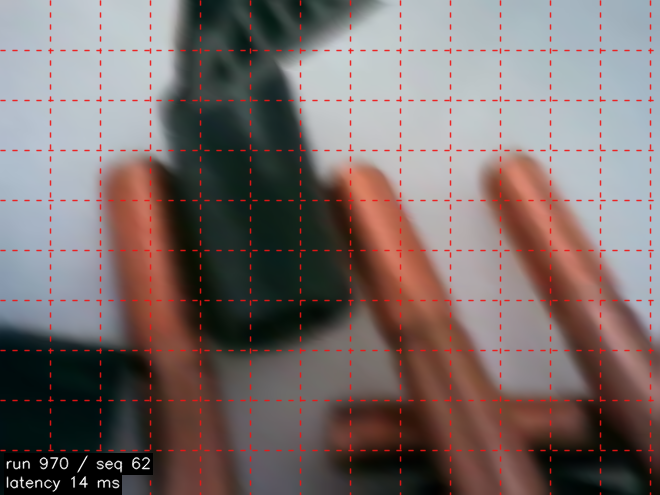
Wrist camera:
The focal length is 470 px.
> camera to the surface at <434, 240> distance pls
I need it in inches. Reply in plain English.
Somewhere near 6.5 in.
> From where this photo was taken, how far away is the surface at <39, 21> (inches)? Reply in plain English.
5.6 in, roughly.
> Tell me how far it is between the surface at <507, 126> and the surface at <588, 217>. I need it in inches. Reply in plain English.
The distance is about 1.8 in.
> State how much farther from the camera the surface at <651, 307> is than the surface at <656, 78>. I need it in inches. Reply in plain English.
1.1 in, approximately.
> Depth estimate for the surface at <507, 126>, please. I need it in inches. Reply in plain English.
Its depth is about 6.1 in.
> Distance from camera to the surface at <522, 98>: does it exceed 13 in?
no
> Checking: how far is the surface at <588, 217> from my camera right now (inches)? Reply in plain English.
It's about 6.5 in away.
